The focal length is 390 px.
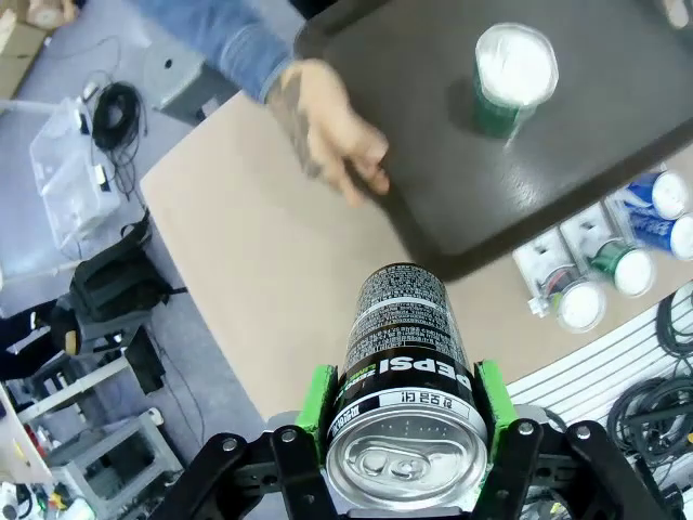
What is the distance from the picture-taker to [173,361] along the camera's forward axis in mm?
1879

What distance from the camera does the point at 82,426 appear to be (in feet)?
7.643

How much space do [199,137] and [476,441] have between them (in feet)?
2.085

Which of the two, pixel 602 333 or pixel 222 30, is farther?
pixel 602 333

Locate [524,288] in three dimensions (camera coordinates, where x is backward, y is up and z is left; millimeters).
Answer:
(-508, -33, -249)

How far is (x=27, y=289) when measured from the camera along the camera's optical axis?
87.39 inches

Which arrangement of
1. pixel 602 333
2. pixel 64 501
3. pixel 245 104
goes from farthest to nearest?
pixel 64 501 → pixel 245 104 → pixel 602 333

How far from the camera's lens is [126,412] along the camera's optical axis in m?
2.088

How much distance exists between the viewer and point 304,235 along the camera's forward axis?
58.4cm

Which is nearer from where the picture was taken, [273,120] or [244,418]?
[273,120]

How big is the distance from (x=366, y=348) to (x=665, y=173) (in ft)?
1.285

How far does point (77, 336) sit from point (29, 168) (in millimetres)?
1375

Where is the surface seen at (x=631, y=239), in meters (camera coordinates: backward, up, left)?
(-0.442, 0.034, -0.396)

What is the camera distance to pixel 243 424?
1.820 m

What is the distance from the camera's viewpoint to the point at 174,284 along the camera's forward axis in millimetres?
1754

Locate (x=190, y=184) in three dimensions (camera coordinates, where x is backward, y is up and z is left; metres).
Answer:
(-0.626, 0.136, 0.265)

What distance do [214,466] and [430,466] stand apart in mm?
61

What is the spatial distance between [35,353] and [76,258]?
0.626 m

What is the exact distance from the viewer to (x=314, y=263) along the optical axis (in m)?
0.589

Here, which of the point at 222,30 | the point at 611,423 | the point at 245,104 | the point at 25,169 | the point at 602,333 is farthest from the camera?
the point at 25,169

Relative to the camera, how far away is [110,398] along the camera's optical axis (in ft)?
6.953

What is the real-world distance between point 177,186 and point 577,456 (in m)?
0.682
